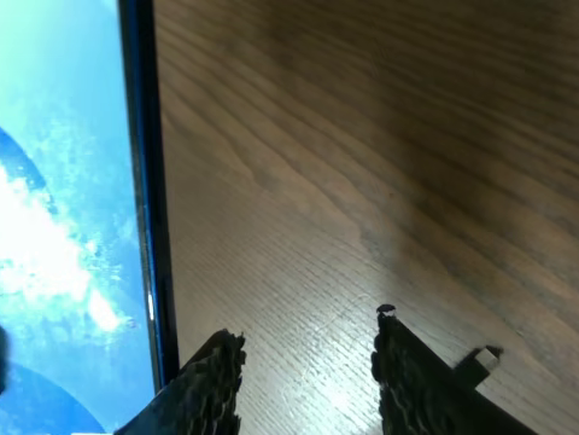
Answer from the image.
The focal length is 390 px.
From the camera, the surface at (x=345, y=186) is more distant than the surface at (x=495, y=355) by 1.6 inches.
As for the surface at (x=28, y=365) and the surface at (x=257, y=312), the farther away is the surface at (x=257, y=312).
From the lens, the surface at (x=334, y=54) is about 8.9 inches away.
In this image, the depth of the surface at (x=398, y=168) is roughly 8.1 inches.
